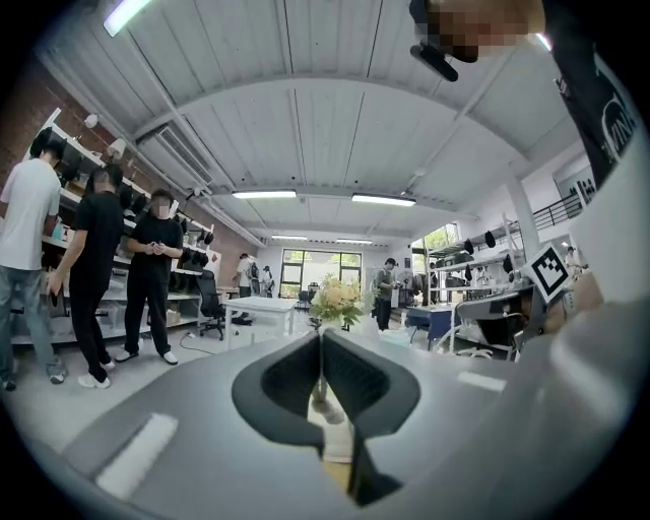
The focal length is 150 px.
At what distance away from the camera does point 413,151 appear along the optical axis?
6.066 feet

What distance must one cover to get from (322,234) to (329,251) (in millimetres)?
639

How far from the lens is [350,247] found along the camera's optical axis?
206.43 inches

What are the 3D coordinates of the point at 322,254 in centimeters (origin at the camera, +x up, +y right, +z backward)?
(8.1, 3.4, -520.0)

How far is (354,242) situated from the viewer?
5.159 meters

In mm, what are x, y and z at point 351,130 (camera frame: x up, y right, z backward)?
(1687, 407, -1679)

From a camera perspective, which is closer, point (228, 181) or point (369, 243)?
point (228, 181)

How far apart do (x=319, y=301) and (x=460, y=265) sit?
326.5cm

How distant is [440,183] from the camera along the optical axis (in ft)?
7.855

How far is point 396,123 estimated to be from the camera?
4.795 ft

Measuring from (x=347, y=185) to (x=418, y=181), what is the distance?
141.2 cm

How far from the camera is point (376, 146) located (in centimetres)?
190.3

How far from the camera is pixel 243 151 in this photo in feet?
6.711

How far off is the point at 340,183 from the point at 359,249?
285.5 centimetres

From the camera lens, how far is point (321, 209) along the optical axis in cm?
395.3

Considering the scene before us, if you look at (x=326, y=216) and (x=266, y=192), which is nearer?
(x=266, y=192)

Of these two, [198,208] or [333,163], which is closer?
[333,163]
